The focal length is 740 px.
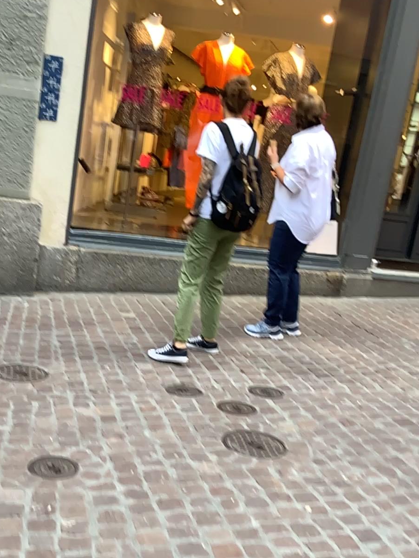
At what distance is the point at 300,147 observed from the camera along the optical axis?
15.9ft

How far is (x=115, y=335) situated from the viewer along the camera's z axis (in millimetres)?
4783

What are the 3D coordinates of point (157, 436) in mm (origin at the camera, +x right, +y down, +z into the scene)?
(-234, 711, 3307)

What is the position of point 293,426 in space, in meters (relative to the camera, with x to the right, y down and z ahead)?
(0.41, 0.72, 3.62)

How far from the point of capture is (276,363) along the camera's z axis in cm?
460

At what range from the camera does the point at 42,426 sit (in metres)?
3.27

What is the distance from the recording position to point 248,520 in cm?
263

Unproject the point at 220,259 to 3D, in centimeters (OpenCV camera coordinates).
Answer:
(6, -12, 449)

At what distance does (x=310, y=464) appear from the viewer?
3183mm

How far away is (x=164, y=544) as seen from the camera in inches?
94.4

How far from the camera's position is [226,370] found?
4.36 metres

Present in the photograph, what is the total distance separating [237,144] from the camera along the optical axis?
4.23m
